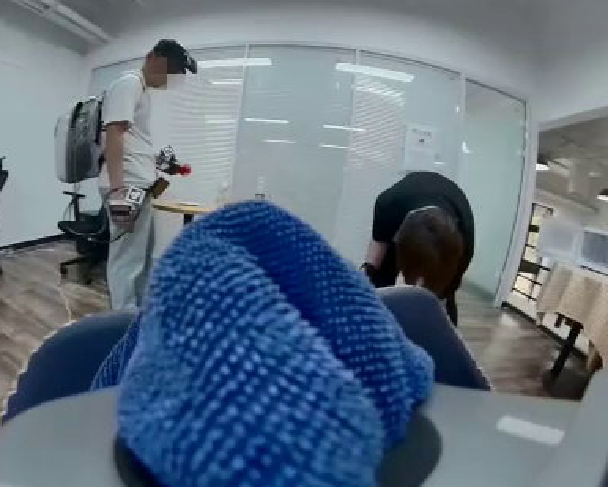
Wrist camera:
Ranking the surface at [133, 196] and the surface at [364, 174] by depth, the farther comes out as the surface at [364, 174].
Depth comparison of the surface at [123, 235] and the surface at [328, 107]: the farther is the surface at [328, 107].
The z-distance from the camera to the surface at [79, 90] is 1.93m.
